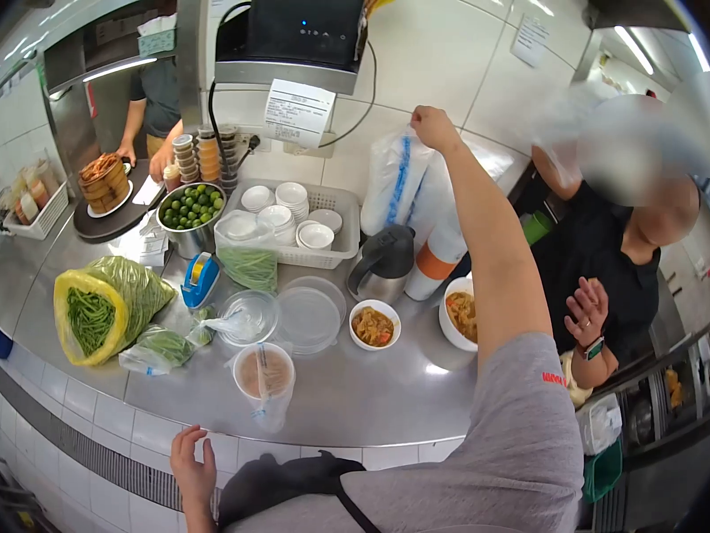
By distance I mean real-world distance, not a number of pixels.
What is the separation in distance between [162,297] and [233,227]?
0.750 feet

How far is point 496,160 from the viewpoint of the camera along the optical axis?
49.4 centimetres

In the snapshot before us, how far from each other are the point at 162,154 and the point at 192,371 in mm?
672

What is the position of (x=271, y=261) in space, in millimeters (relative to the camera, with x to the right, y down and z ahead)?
(-166, -10, 530)

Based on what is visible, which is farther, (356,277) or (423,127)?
(356,277)

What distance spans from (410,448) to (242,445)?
38.84 inches

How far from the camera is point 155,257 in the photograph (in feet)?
1.783

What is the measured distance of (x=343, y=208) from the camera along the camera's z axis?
0.706 meters

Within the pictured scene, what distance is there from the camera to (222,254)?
490mm

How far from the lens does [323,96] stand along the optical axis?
28.2 cm

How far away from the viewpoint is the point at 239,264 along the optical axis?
0.500 metres

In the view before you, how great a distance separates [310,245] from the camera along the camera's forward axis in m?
0.573

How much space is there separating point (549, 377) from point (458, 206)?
240 millimetres

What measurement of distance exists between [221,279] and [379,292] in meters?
0.380

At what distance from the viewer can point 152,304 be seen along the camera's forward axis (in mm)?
461

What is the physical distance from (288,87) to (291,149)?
0.328 meters

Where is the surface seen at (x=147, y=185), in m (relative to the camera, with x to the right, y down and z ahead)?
(-0.669, -0.263, 0.668)

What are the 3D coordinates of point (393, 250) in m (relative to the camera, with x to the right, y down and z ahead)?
(0.073, -0.031, 0.519)

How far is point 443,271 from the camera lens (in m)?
0.611
